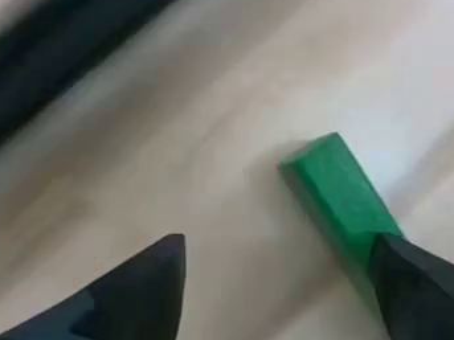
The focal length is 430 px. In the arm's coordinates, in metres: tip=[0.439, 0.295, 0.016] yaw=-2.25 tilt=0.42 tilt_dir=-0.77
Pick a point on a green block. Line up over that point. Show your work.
Green block: pixel (340, 197)
Going straight down, the gripper lands at: (276, 248)
Offset right in the image ≈ 0.016 m
Offset up in the image ≈ 0.015 m
Image right, in the arm's axes = (cos(yaw), sin(yaw)) = (cos(-2.25), sin(-2.25)) = (-0.628, -0.778)
Image up, in the arm's axes = (-sin(yaw), cos(yaw)) = (0.778, -0.628)
Move = offset right * image right + offset up * image up = 0.016 * (-0.628, -0.778) + 0.015 * (0.778, -0.628) = (0.002, -0.022) m
Goal = tip + move = (0.439, 0.295) + (0.002, -0.022) = (0.441, 0.273) m
Length of the move = sqrt(0.002^2 + (-0.022)^2) = 0.022 m
Lined up to begin with (within 0.02 m)? 0.022 >= 0.02, so no
